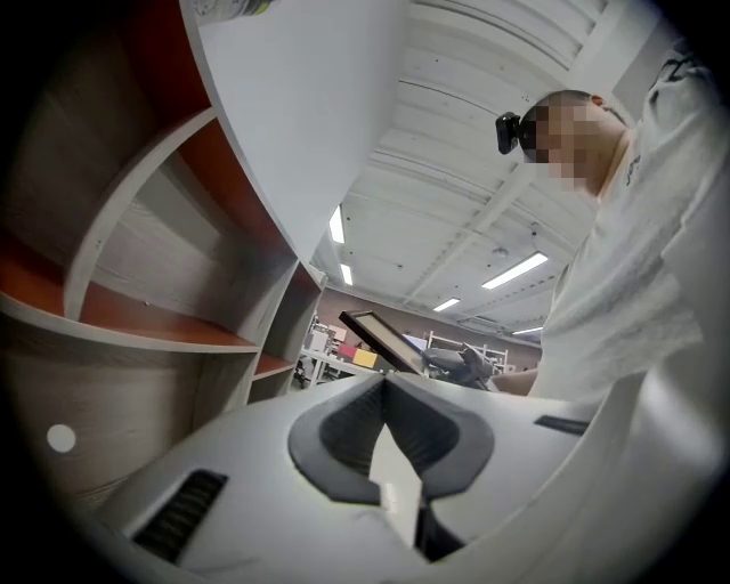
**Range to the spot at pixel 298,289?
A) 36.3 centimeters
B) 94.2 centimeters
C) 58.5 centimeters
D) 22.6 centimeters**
C

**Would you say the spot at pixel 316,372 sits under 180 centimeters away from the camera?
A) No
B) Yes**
A

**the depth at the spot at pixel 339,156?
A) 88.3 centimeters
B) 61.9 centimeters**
B

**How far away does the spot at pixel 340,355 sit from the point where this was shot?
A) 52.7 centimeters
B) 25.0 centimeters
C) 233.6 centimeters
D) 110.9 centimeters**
C

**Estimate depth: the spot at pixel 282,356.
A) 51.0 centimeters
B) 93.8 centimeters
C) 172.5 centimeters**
A

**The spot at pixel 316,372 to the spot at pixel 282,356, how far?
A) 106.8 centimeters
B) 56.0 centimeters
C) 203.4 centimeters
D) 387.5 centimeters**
C

